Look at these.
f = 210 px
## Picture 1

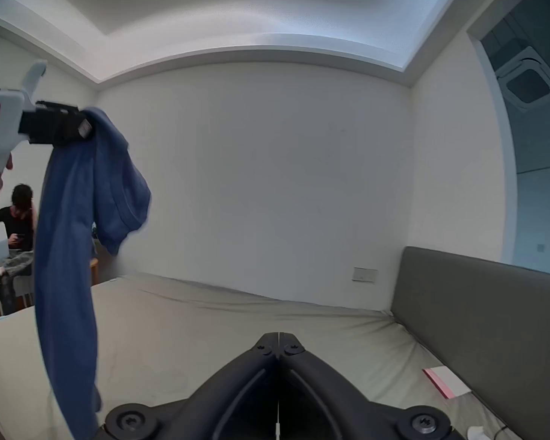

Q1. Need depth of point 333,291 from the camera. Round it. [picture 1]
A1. 1.4 m.

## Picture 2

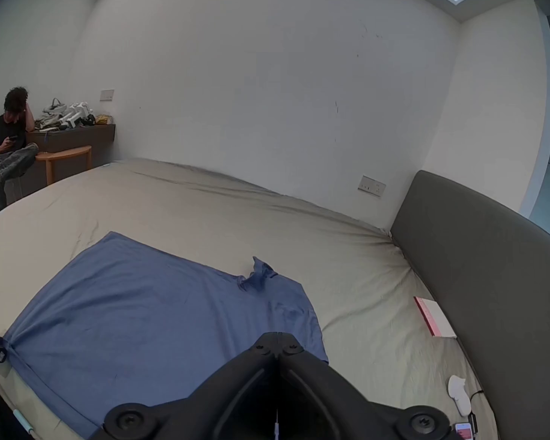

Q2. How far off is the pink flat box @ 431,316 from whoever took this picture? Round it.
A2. 0.6 m.

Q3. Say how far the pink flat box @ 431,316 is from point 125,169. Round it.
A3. 1.8 m.

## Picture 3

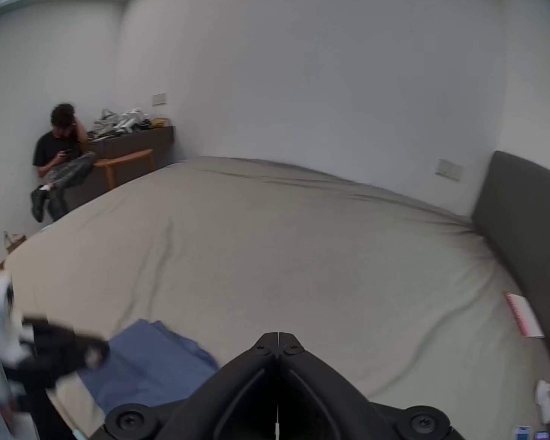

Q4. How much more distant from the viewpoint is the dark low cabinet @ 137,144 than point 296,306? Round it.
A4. 0.9 m.

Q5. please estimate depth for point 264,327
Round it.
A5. 0.4 m.

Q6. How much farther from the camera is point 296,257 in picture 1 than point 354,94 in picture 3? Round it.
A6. 0.4 m.

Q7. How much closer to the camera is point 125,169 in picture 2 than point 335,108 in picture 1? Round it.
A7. 0.3 m.

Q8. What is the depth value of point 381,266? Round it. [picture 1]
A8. 1.4 m.

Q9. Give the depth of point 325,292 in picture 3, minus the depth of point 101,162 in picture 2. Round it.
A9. -1.0 m.

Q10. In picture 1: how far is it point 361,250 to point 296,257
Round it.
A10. 0.5 m.

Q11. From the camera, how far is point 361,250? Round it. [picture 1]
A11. 1.4 m.

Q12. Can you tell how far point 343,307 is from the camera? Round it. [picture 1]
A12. 1.4 m.

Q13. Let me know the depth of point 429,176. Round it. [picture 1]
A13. 1.1 m.

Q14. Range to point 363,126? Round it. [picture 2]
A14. 1.2 m.

